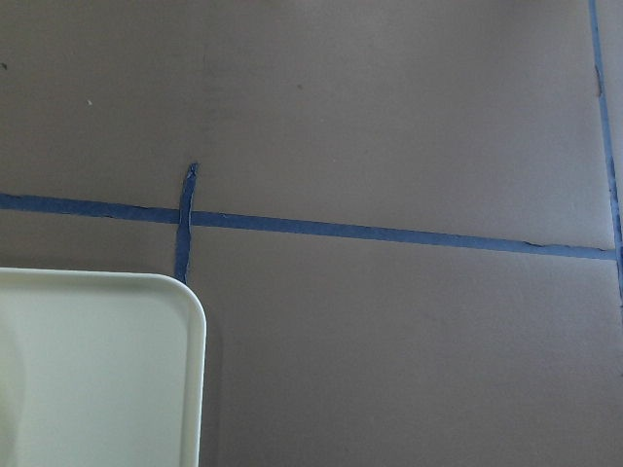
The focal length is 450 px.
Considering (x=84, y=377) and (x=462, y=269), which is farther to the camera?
(x=462, y=269)

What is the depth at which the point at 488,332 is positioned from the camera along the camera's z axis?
371mm

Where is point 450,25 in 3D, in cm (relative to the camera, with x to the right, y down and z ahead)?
(12.5, -19.0, 40.9)

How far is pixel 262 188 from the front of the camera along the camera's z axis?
1.078 feet

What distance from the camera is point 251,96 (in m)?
0.337

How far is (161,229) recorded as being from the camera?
30.2 centimetres

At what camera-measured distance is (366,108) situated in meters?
0.367

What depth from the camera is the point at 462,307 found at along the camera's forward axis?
1.204ft

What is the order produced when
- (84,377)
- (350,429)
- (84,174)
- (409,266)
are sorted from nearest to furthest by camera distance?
(84,377) < (84,174) < (350,429) < (409,266)

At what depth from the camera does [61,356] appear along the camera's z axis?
0.269 metres

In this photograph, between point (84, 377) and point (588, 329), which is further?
point (588, 329)

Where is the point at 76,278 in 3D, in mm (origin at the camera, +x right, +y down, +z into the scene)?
(-143, 26, 274)

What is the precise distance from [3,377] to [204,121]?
202 millimetres

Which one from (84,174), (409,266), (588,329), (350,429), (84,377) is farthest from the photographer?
(588,329)

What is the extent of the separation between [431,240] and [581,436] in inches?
8.44

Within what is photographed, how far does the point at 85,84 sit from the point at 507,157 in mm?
345

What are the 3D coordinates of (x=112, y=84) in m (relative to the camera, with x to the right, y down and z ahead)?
(-0.135, -0.103, 0.306)

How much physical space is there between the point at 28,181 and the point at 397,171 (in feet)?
0.856

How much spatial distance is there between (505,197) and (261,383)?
0.859 ft

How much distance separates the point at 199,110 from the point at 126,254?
0.113 metres

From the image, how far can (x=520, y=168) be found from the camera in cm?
40.9

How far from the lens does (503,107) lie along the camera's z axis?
414 millimetres

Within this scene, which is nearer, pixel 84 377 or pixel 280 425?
pixel 84 377
